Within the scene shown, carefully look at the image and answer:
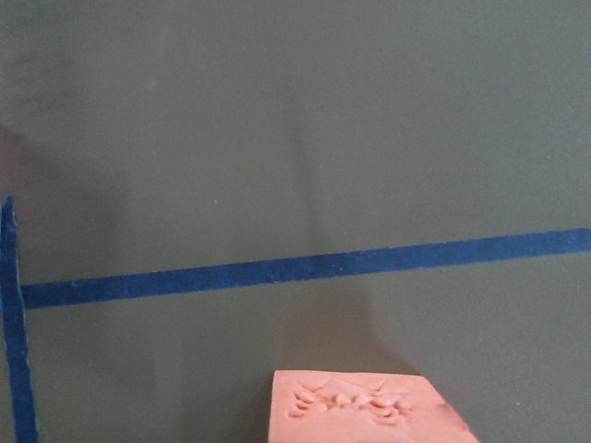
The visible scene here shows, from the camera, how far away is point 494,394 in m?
0.18

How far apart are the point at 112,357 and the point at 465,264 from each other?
15.1 centimetres

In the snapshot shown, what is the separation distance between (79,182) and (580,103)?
21.2cm

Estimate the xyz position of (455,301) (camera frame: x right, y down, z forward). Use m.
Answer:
(0.067, 0.032, 0.180)

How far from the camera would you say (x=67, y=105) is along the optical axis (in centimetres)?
17.6

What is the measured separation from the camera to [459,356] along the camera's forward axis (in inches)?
7.07

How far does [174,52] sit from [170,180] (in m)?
0.05

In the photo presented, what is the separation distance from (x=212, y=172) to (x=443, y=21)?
4.53 inches

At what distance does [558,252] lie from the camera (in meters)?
0.18

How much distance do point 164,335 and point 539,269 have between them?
159 mm

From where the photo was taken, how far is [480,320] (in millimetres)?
180

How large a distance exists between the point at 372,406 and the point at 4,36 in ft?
0.67

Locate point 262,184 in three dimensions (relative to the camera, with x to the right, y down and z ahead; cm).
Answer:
(-1.4, -1.7, 17.8)

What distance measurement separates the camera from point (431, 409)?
0.497ft

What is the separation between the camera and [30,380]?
17.5cm

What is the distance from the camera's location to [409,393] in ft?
0.53

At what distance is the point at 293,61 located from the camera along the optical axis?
0.584 ft

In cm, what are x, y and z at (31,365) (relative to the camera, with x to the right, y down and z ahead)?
(-10.8, 5.8, 17.5)
